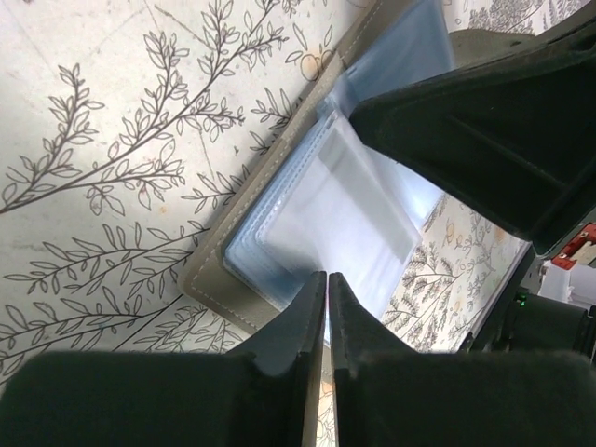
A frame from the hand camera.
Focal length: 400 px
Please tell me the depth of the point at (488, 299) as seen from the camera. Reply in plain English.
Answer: The point at (488, 299) sits about 342 millimetres away.
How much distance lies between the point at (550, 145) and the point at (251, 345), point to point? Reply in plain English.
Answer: Roughly 121 millimetres.
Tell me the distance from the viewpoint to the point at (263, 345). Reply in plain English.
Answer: It's 80 millimetres away.
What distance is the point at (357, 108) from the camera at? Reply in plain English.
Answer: Its depth is about 151 millimetres.
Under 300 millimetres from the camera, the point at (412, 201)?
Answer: yes
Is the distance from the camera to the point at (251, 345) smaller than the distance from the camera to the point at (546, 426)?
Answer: no
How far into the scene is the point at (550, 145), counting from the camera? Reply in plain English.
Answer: Roughly 131 millimetres from the viewpoint.
